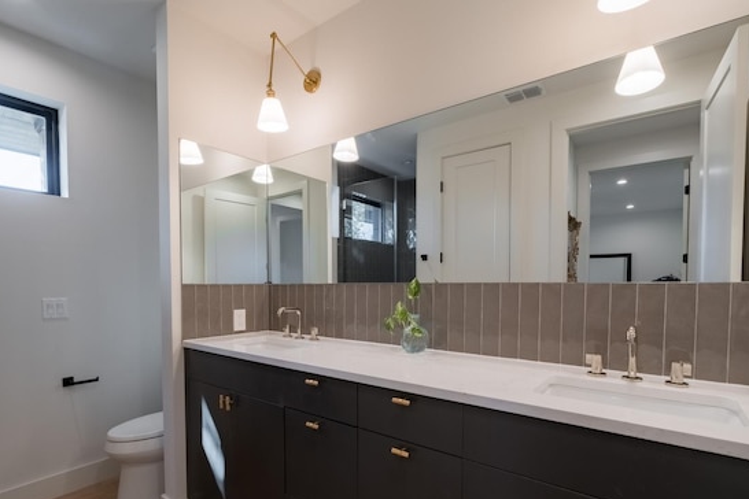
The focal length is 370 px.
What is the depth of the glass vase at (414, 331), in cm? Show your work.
Edge pixels: (414, 313), (414, 353)
True size ~ 18.0 cm
Size in the image = 353 - 313 = 40 px
Distance from the camera = focal length * true size / size in the image = 370 * 18.0 / 40 = 166.5 cm
